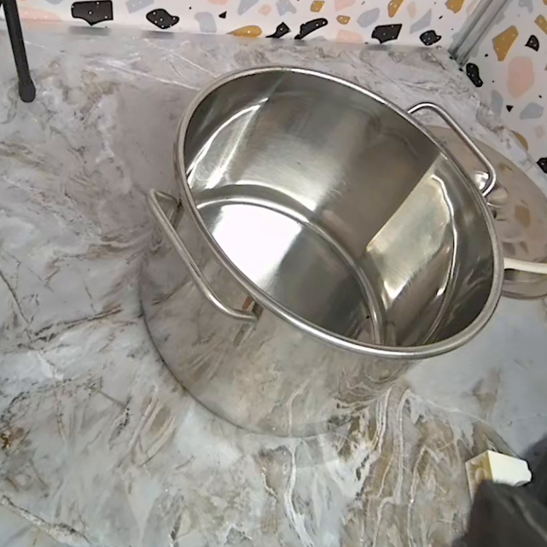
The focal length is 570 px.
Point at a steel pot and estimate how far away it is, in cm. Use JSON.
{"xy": [324, 263], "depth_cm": 60.6}
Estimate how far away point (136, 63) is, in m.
0.723
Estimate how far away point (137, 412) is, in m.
0.458
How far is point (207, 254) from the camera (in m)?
0.367
